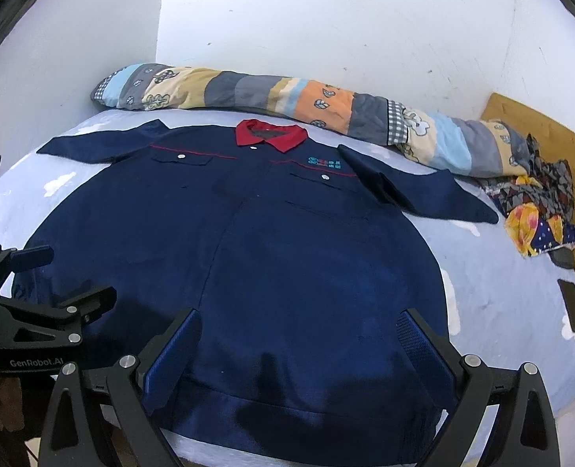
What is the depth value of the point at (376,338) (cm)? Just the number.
19.6
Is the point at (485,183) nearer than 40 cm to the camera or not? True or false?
false
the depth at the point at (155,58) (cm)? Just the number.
96.6
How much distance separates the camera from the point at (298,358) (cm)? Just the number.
17.6
